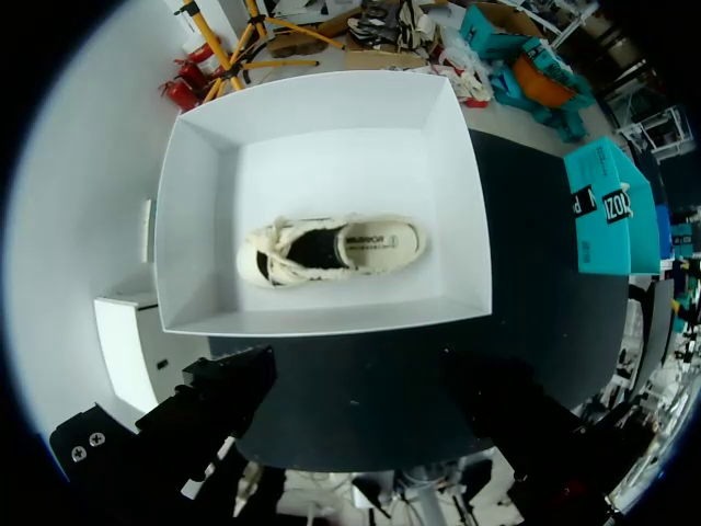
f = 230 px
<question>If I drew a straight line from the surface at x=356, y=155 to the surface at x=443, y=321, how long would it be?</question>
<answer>About 27.9 cm apart.</answer>
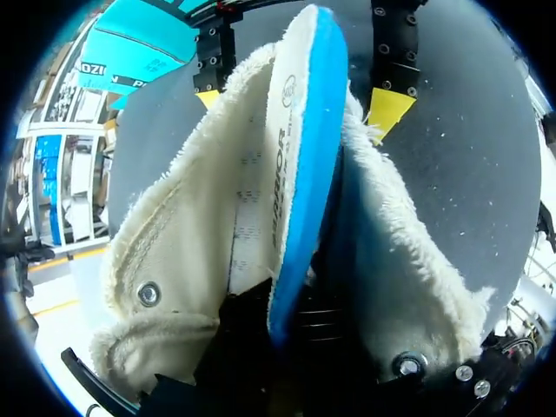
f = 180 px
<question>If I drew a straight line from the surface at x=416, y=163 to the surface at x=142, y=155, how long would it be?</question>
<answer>About 27.1 cm apart.</answer>
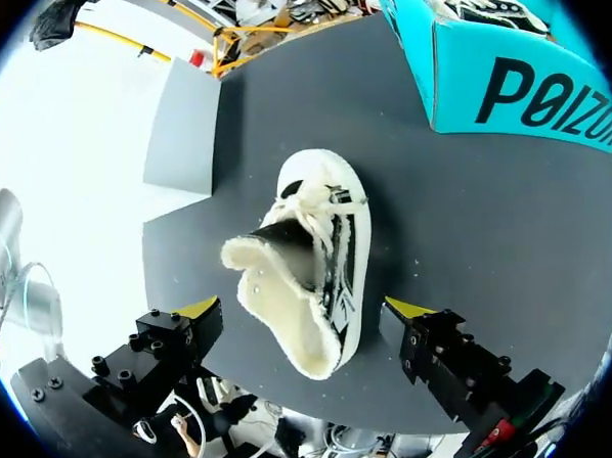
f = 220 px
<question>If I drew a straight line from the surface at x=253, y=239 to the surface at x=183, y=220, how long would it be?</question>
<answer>About 36.4 cm apart.</answer>
